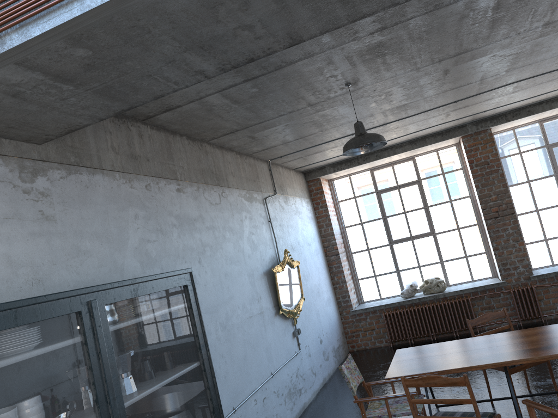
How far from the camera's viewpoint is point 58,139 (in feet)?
12.4

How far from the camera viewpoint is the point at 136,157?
4.70m

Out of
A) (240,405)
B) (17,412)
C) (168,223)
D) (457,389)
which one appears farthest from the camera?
(457,389)

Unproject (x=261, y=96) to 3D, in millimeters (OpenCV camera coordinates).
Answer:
(-180, -1184, 5059)

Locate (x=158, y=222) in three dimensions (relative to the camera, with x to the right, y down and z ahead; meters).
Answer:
(-1.19, 0.14, 4.75)

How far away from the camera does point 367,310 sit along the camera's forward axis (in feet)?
32.3

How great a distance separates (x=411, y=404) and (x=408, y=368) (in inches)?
22.9

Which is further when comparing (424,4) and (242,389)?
(242,389)

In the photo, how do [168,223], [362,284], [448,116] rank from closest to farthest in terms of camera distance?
1. [168,223]
2. [448,116]
3. [362,284]

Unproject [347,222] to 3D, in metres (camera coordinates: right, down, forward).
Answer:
(1.55, 0.30, 10.92)

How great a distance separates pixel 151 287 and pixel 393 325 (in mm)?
7117

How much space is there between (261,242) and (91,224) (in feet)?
11.5

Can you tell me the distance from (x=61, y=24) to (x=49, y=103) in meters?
0.89

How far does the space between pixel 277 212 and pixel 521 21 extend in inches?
180

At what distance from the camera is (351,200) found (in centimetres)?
1089

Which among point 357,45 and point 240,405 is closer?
point 357,45

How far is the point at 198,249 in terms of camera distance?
5.36m

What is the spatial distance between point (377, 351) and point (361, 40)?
22.5ft

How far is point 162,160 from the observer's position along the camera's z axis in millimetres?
5133

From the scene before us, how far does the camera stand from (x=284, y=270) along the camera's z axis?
7443 millimetres

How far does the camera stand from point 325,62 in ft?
15.0

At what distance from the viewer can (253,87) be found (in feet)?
15.6

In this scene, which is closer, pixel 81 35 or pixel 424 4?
pixel 81 35
